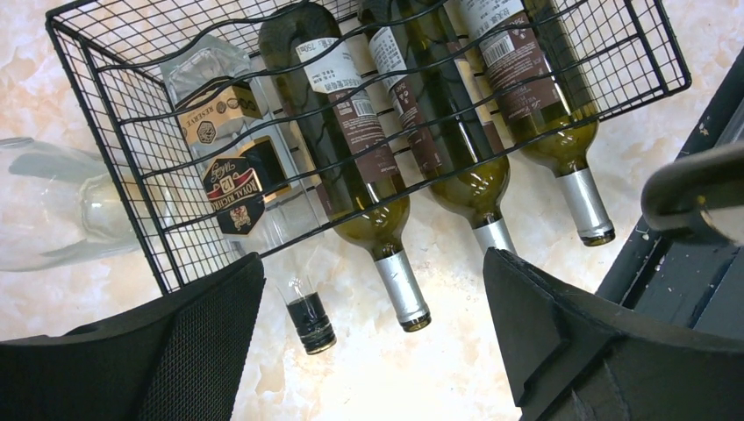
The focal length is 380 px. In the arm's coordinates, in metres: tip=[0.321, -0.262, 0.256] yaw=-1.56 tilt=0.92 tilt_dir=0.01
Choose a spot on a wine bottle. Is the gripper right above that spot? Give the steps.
Wine bottle: at (342, 131)
Spot straight below the gripper: (379, 243)
Gap right in the image ~ -0.029 m
Gap up in the image ~ 0.090 m
Image right, in the arm's axes = (cos(yaw), sin(yaw)) = (cos(-1.56), sin(-1.56)) = (0.011, -1.000)
Image up, in the arm's axes = (-sin(yaw), cos(yaw)) = (1.000, 0.011)
Move = gap right * image right + gap up * image up = -0.029 * (0.011, -1.000) + 0.090 * (1.000, 0.011) = (0.090, 0.030) m
Goal = tip + move = (0.321, -0.262) + (0.090, 0.030) = (0.411, -0.232) m
Length of the move = sqrt(0.090**2 + 0.030**2) = 0.095 m
Lined up (within 0.02 m)? 0.095 >= 0.02, so no
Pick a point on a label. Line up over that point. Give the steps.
Label: at (244, 173)
Spot straight below the gripper: (379, 243)
Gap right in the image ~ -0.107 m
Gap up in the image ~ 0.056 m
Image right, in the arm's axes = (cos(yaw), sin(yaw)) = (cos(-1.56), sin(-1.56)) = (0.011, -1.000)
Image up, in the arm's axes = (-sin(yaw), cos(yaw)) = (1.000, 0.011)
Move = gap right * image right + gap up * image up = -0.107 * (0.011, -1.000) + 0.056 * (1.000, 0.011) = (0.055, 0.108) m
Goal = tip + move = (0.321, -0.262) + (0.055, 0.108) = (0.376, -0.154) m
Length of the move = sqrt(0.055**2 + 0.108**2) = 0.121 m
Lined up before the move (within 0.02 m)? 0.121 >= 0.02, so no
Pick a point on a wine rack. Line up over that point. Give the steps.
Wine rack: at (626, 70)
Spot straight below the gripper: (379, 243)
Gap right in the image ~ 0.260 m
Gap up in the image ~ 0.178 m
Image right, in the arm's axes = (cos(yaw), sin(yaw)) = (cos(-1.56), sin(-1.56)) = (0.011, -1.000)
Image up, in the arm's axes = (-sin(yaw), cos(yaw)) = (1.000, 0.011)
Move = gap right * image right + gap up * image up = 0.260 * (0.011, -1.000) + 0.178 * (1.000, 0.011) = (0.181, -0.258) m
Goal = tip + move = (0.321, -0.262) + (0.181, -0.258) = (0.502, -0.520) m
Length of the move = sqrt(0.181**2 + (-0.258)**2) = 0.315 m
Lined up before the move (within 0.02 m)? 0.315 >= 0.02, so no
